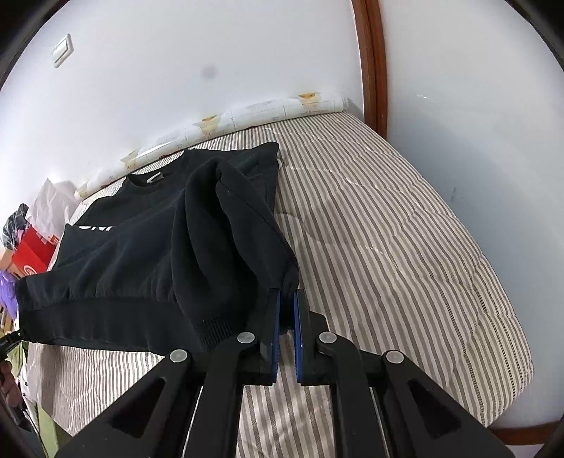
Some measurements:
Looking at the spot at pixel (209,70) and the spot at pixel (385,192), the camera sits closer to the spot at pixel (385,192).
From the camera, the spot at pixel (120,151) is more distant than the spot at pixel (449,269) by 11.2 in.
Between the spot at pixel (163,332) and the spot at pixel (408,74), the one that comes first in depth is the spot at pixel (163,332).
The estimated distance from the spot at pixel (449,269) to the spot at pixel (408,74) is 17.2 in.
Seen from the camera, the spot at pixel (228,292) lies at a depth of 4.6 in.
